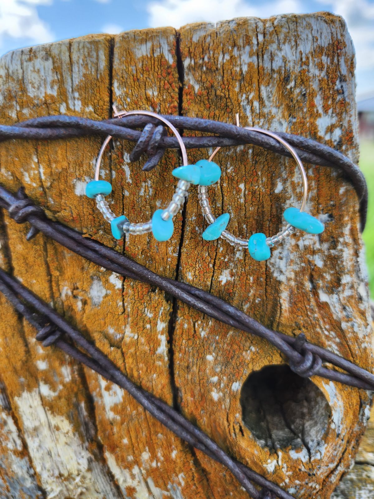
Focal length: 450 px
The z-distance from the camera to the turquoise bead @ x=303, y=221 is 10.1 cm.
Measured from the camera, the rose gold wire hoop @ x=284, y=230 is 10.6 cm away.
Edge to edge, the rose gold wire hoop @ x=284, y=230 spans 2.7 cm.
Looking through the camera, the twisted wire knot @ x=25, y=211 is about 10.8 cm away.
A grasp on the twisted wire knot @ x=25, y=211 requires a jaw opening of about 0.8 cm.
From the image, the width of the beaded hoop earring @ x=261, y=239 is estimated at 2.6 cm.
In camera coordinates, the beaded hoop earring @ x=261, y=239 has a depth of 10.6 cm.
